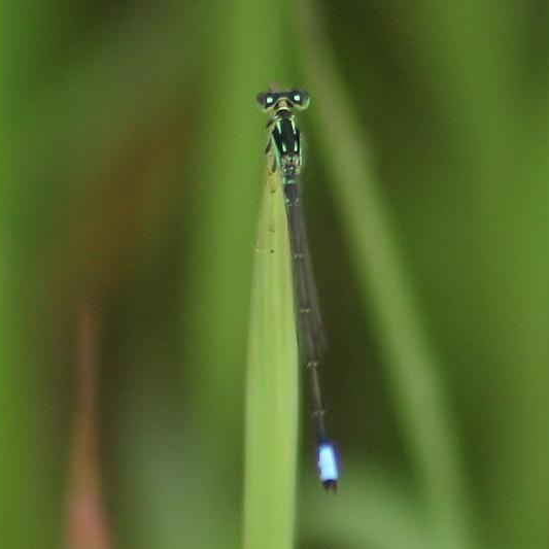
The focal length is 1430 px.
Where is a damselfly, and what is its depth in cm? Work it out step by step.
Location: (300, 256)
Edge pixels: (278, 93), (331, 488)
Size in the image = sqrt((331 - 278)^2 + (488 - 93)^2) = 399 px
Actual size: about 3.2 cm
Depth = focal length * actual size / size in the image = 1430 * 3.2 / 399 = 11.5 cm
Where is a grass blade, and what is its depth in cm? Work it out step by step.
Location: (271, 386)
Edge pixels: (271, 547), (274, 176)
Size in the image = sqrt((274 - 271)^2 + (547 - 176)^2) = 371 px
Actual size: about 2.3 cm
Depth = focal length * actual size / size in the image = 1430 * 2.3 / 371 = 8.9 cm
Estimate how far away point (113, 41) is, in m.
0.119
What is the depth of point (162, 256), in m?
0.123
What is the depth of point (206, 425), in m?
0.117
